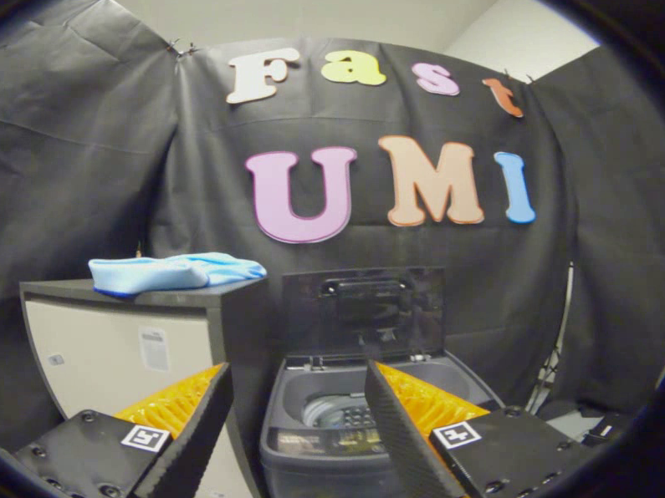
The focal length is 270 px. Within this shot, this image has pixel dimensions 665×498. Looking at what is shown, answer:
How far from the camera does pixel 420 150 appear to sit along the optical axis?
720 mm

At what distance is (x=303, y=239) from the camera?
0.693 meters

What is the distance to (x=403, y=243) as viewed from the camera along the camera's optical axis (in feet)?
2.338

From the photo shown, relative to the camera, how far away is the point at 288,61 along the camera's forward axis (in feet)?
2.408

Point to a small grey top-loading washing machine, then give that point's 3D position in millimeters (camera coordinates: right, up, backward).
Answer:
(332, 452), at (9, -290, -251)

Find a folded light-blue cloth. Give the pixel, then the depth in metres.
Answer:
(175, 272), 0.244 metres

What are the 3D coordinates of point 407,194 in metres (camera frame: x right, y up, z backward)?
(0.205, 0.170, -0.711)

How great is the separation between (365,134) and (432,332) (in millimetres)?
621

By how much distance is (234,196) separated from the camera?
0.691m

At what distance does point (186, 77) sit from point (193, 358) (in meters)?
1.007

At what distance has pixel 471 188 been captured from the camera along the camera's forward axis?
2.397 ft

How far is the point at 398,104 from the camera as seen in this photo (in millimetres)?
743

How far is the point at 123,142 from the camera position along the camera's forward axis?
0.508 meters

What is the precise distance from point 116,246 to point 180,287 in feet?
1.547

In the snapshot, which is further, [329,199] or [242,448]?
[329,199]

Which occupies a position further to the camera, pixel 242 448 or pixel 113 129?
pixel 113 129

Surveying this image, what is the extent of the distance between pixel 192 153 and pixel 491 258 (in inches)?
37.35

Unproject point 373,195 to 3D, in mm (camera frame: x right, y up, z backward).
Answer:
(110, 162, -712)

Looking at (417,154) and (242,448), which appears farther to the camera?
(417,154)

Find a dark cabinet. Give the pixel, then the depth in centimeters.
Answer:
(140, 343), 22.1 centimeters
